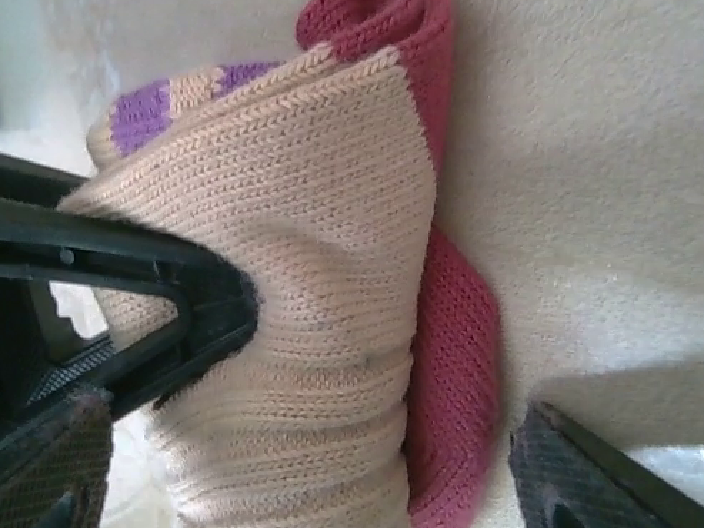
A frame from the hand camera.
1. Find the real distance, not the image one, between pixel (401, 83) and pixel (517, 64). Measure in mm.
19 mm
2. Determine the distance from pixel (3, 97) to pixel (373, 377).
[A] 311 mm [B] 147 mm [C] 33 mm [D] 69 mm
A
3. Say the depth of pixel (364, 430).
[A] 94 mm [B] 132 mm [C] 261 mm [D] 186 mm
A
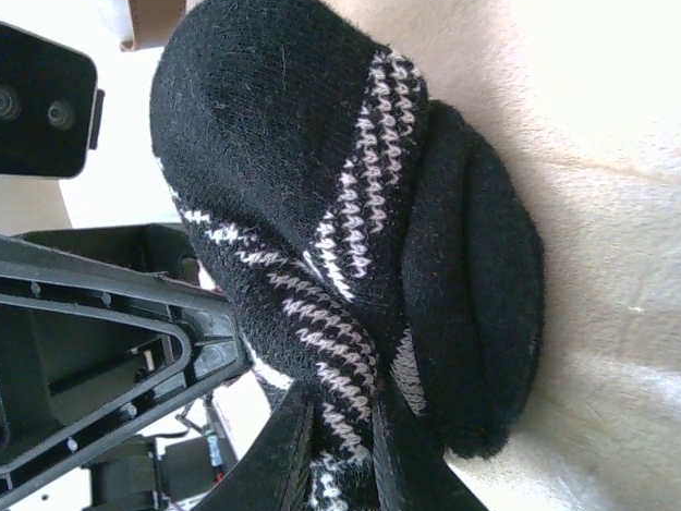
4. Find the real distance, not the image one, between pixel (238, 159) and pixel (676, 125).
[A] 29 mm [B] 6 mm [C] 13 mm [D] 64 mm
D
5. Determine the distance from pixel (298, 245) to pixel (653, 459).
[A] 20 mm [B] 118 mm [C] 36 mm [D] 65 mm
D
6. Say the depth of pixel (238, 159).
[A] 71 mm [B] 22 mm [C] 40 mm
A
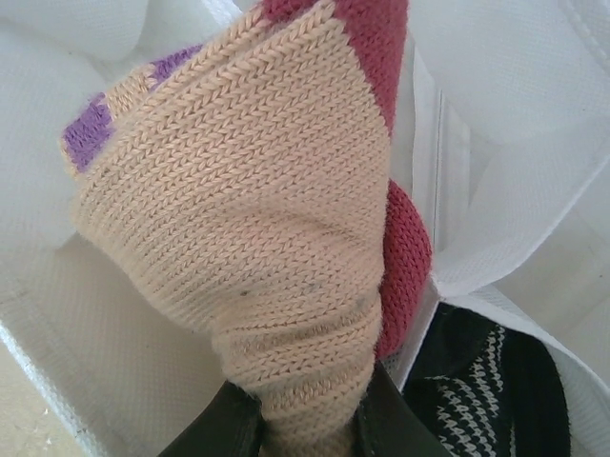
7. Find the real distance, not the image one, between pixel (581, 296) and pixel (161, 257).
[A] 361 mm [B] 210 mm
B
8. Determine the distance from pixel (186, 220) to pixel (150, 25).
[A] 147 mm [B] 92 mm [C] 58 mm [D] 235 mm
A
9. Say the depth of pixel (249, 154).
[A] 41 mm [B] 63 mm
B
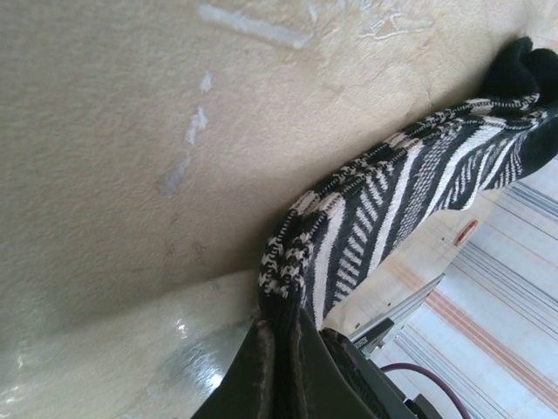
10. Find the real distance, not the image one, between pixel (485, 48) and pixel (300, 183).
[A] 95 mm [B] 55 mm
A
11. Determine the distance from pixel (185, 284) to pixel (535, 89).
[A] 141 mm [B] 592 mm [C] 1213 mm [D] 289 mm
A
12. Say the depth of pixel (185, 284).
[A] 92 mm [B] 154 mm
A
